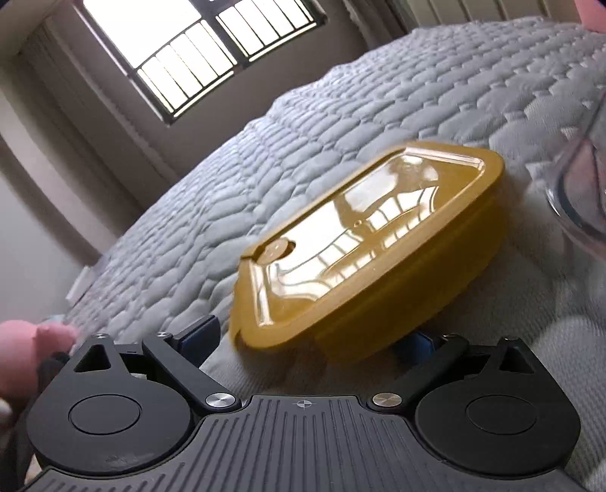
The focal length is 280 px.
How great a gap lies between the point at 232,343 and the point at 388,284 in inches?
5.58

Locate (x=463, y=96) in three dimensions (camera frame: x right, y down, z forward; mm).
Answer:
(202, -193, 276)

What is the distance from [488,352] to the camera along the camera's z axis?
0.072m

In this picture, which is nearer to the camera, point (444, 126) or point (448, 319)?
point (448, 319)

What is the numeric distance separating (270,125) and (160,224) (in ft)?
1.330

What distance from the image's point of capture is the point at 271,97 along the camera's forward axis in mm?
1710

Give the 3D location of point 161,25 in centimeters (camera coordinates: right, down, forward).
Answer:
(-99.3, -157.3, 132.8)

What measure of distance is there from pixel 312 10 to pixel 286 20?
8.32 inches

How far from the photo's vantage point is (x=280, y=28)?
1.542 meters

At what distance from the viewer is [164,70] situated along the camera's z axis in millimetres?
1505

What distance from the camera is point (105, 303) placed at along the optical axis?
1.681 ft

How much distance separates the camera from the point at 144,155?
1603 mm

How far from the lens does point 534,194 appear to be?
0.134 metres

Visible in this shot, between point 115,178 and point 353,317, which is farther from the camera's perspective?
point 115,178

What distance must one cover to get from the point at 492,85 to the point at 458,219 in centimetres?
31.7

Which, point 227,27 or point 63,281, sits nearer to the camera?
point 63,281

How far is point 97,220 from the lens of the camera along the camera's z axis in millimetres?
1271
